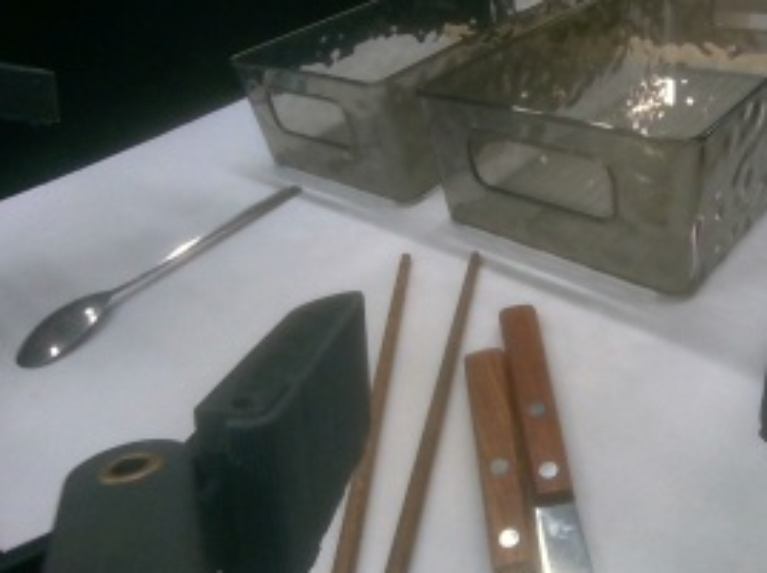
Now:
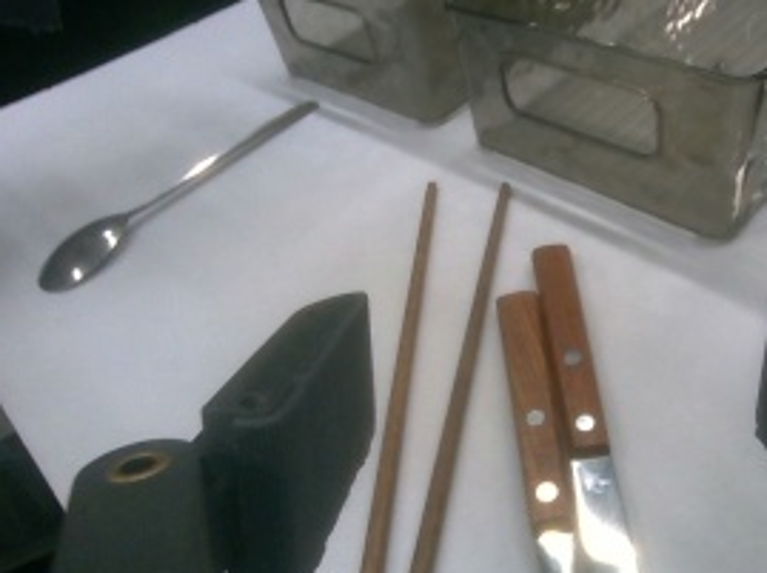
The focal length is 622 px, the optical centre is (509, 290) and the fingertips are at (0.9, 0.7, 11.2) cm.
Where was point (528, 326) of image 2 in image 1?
[494, 380]
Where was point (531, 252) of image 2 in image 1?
[499, 313]
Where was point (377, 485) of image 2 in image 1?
[341, 539]
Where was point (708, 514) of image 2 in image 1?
[673, 555]
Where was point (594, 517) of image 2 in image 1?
[557, 561]
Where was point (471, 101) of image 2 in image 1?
[444, 180]
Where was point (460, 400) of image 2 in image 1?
[427, 454]
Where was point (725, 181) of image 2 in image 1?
[681, 240]
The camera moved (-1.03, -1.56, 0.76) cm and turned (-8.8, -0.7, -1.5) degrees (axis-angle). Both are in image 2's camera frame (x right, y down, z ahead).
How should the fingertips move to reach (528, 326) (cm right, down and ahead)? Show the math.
Match in image 1: (494, 380)
Lens distortion: small
Corrected for the turn = (494, 380) rotated by (8.8, 0.7, 1.5) degrees = (501, 284)
Parallax in y = 284 - 326 = -42 px
Pixels from centre = 284 - 290 = -6 px
Depth = (focal length · move down - pixels from centre · move ahead) / parallax = (622 · (-1.56) - (-6) · 0.76) / (-42) = (-970.32 - (-4.56)) / (-42) = -965.76 / (-42) = 23.0 cm
Right of the camera = (x - centre x) · depth / focal length = (528 - 509) · 23.0 / 622 = 0.7 cm
Down from the camera = (y - centre y) · depth / focal length = (326 - 290) · 23.0 / 622 = 1.3 cm
From the fingertips = (right, down, depth) - fingertips = (0.7, 1.3, 23.0) - (0.9, 0.7, 11.2) = (-0.2, 0.6, 11.8) cm
Is that point where the fingertips would close? no
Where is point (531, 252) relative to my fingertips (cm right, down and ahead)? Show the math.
Match in image 1: (499, 313)
Lens distortion: small
Corrected for the turn = (499, 313) rotated by (8.8, 0.7, 1.5) degrees = (507, 217)
Parallax in y = 217 - 252 = -35 px
Pixels from centre = 217 - 290 = -73 px
Depth = (focal length · move down - pixels from centre · move ahead) / parallax = (622 · (-1.56) - (-73) · 0.76) / (-35) = (-970.32 - (-55.48)) / (-35) = -914.84 / (-35) = 26.1 cm
Right of the camera = (x - centre x) · depth / focal length = (531 - 509) · 26.1 / 622 = 0.9 cm
Down from the camera = (y - centre y) · depth / focal length = (252 - 290) · 26.1 / 622 = -1.6 cm
From the fingertips = (right, down, depth) - fingertips = (0.9, -1.6, 26.1) - (0.9, 0.7, 11.2) = (0.0, -2.3, 14.9) cm
Is that point where the fingertips would close? no
